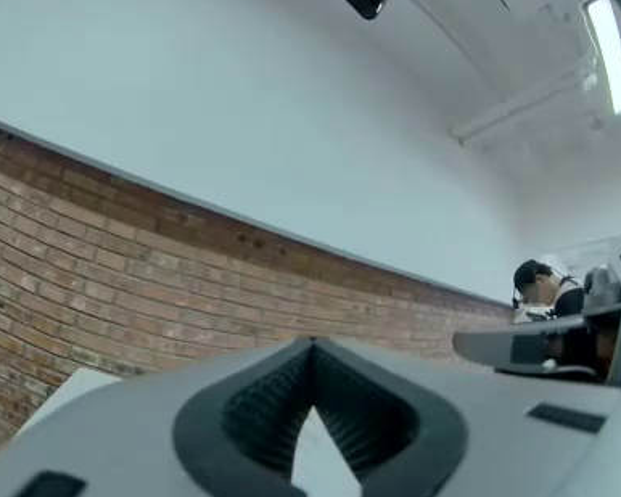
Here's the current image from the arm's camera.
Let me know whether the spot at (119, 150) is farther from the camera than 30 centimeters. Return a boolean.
True
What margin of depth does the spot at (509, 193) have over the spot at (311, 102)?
The gap is 131.5 centimeters.
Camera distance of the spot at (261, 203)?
Maybe 88.8 centimeters.
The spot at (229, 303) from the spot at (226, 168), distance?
Approximately 51.6 centimeters.
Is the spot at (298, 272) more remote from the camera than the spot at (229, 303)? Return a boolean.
True
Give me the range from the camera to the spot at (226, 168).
83.1 centimeters.
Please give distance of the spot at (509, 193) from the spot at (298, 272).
My estimate is 283.4 centimeters.
